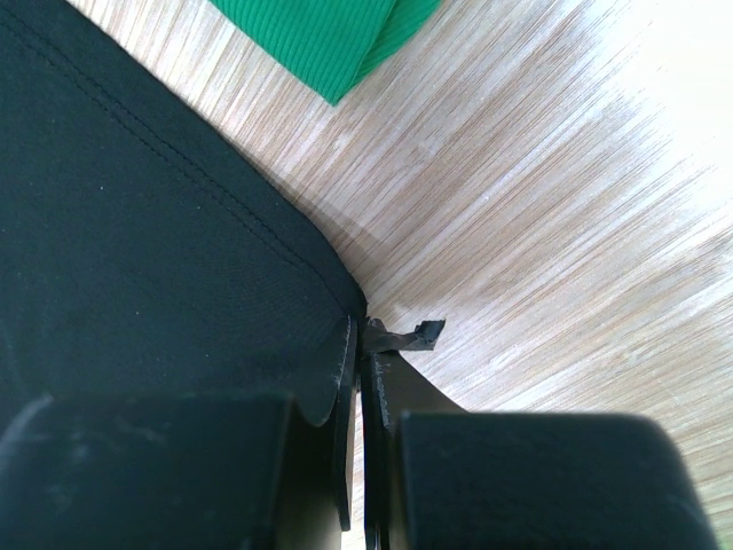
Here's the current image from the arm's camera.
Operator: How far does the point at (284, 179) sit from the point at (194, 304)? I need it in millimeters. Use a full sentence.
Robot: The segment joining the point at (194, 304) and the point at (284, 179) has a length of 70 millimetres.
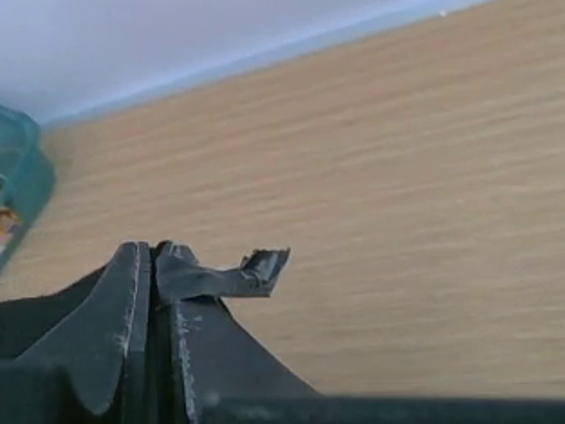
Operator: How far does the point at (120, 2) sit from the point at (313, 358)? I need it in millimeters. Use a full sentence.
Robot: The segment joining the point at (313, 358) and the point at (120, 2) has a length of 472 millimetres.
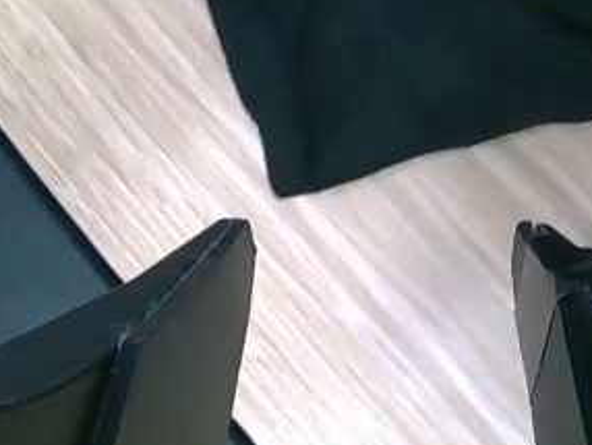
Operator: How far does the point at (315, 253) sit from the point at (268, 36)? I need it in millimeters. Use a full sentence.
Robot: The segment joining the point at (268, 36) and the point at (315, 253) has a length of 65 millimetres.
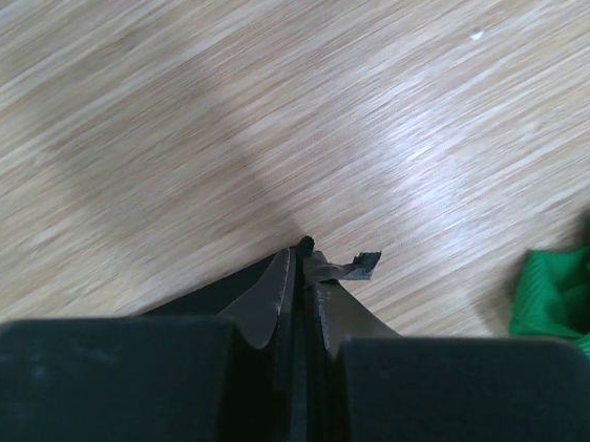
Operator: How far does the point at (69, 49) sit from the point at (66, 229)? I need it in millimeters. Use a full sentence.
Robot: The segment joining the point at (66, 229) and the point at (69, 49) has a length of 60 millimetres.
